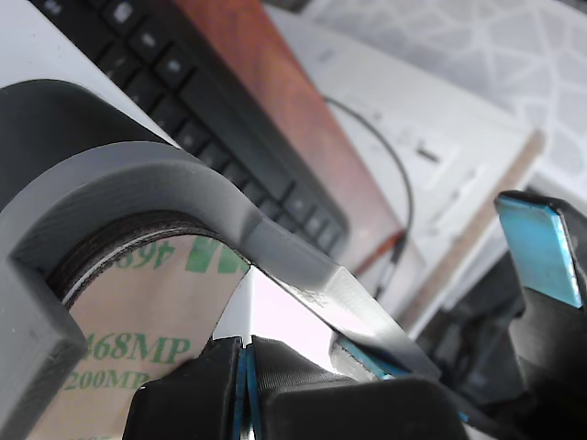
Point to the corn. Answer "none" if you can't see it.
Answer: none
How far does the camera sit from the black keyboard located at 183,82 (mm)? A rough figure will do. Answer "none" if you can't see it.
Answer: Depth: 485 mm.
